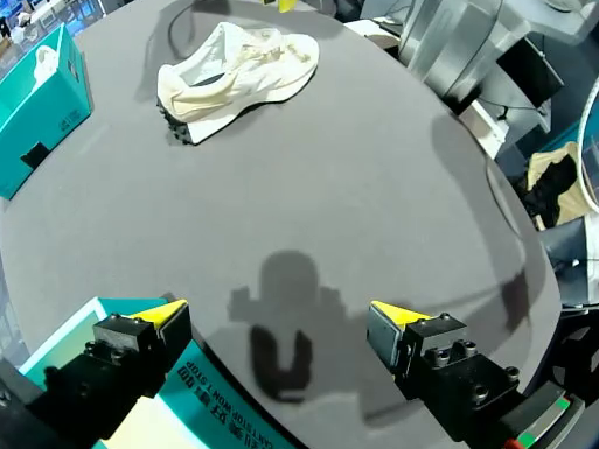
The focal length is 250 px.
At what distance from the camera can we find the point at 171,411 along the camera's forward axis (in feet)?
0.397

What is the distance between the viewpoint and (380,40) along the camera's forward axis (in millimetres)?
797

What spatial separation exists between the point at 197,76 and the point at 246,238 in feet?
0.801

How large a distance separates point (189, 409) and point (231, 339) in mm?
127

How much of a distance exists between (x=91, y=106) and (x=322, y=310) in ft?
1.881

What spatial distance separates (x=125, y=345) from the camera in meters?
0.059

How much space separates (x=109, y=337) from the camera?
0.059 meters

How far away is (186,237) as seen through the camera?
29.4 centimetres

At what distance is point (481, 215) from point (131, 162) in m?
0.595

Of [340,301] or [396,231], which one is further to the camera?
[396,231]

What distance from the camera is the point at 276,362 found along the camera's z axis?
0.266 metres

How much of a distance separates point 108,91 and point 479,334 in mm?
834

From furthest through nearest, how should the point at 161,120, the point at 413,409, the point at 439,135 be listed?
the point at 439,135
the point at 161,120
the point at 413,409

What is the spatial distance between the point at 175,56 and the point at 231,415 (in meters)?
0.606

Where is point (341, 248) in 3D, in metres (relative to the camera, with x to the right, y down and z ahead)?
(0.054, 0.032, 0.314)

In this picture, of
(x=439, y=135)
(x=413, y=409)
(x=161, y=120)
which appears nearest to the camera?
(x=413, y=409)

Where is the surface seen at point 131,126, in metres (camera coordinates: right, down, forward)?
(-0.286, -0.166, 0.326)

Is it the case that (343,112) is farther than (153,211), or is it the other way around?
(343,112)

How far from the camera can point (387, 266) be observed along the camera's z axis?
1.029ft

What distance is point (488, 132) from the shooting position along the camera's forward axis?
0.728 metres

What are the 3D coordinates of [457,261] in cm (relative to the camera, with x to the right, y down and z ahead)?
(24.7, 6.0, 32.7)

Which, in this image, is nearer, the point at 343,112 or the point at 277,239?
the point at 277,239

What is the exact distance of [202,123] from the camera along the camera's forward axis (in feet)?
1.023
